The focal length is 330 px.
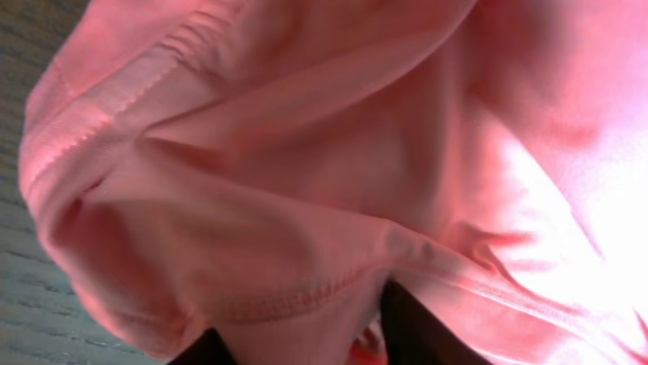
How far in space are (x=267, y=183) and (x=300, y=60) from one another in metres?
0.032

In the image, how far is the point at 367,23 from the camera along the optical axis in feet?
0.272

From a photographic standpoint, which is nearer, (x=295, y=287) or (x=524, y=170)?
(x=295, y=287)

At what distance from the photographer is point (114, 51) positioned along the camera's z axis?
72 mm

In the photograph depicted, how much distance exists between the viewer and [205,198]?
0.081 meters

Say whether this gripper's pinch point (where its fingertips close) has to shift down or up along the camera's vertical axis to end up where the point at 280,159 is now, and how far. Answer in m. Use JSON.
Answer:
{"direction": "up", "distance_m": 0.040}

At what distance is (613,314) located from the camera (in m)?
0.131

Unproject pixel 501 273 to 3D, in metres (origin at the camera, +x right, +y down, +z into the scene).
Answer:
(0.060, 0.031, 0.111)

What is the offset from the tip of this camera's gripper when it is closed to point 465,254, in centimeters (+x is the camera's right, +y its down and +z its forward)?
(4.6, -1.1, 1.1)

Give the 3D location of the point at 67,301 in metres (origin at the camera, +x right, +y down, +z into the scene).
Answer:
(-0.068, 0.031, 0.086)

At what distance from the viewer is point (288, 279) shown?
84mm

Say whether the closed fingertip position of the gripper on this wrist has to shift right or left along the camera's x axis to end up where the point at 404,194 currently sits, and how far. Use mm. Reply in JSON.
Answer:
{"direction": "right", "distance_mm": 24}

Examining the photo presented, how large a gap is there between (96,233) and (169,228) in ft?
0.056

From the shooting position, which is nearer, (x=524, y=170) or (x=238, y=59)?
(x=238, y=59)

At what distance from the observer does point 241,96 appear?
79 mm

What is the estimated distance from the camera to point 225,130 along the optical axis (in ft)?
0.259

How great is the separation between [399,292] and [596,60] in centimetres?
9.2

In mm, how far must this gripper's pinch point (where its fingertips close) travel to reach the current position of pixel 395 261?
24

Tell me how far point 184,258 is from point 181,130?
0.032 metres

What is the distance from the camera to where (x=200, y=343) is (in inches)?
2.37

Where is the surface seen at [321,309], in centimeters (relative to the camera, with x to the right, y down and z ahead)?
(-0.1, 3.3, 8.5)

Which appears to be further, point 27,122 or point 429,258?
point 429,258

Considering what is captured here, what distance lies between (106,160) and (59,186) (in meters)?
0.012

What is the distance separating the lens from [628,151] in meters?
0.111

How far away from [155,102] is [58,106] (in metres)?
0.021
